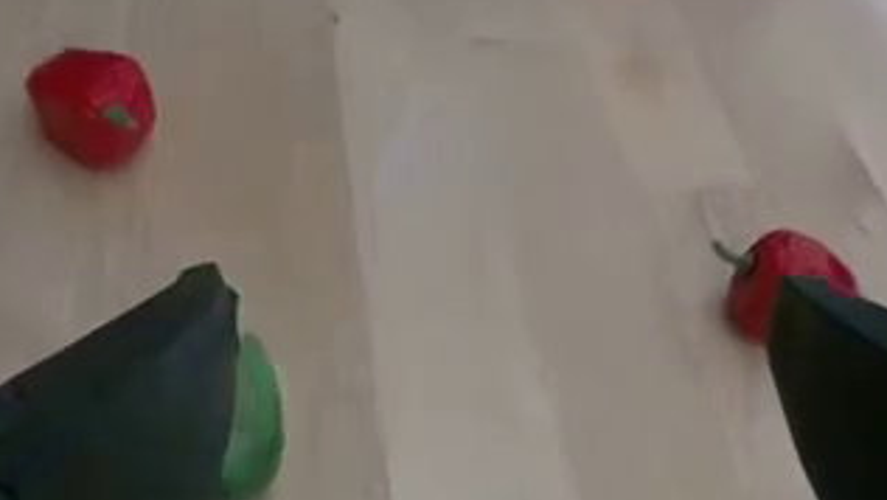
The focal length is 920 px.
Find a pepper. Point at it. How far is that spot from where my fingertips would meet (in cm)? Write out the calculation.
Where the fingertips would meet: pixel (519, 311), depth: about 10.9 cm
Pepper: pixel (91, 82), depth: about 24.5 cm
Forward = object depth - fingertip depth = 24.5 - 10.9 = 13.6 cm
Right of the fingertips: about -10.2 cm
Down from the fingertips: about -3.8 cm
Distance = sqrt(forward^2 + right^2 + down^2) = sqrt(13.6^2 + (-10.2)^2 + (-3.8)^2) = 17.4 cm
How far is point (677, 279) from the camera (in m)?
0.274
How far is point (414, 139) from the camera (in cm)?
28.8
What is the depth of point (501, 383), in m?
0.239
